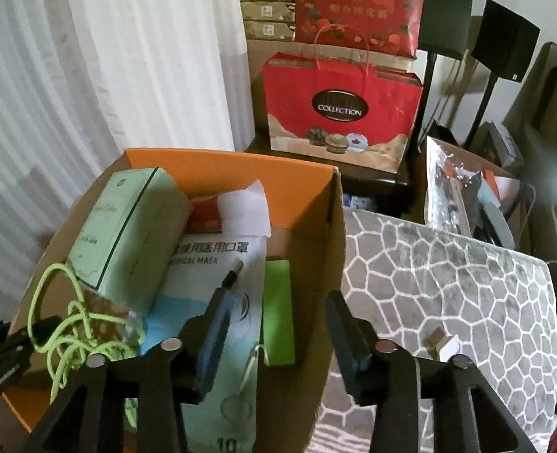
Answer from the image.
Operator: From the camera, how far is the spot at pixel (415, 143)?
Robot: 756 mm.
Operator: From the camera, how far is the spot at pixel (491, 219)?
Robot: 458 mm.
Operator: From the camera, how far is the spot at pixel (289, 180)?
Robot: 235 mm.
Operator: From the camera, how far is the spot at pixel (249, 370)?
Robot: 188 mm.
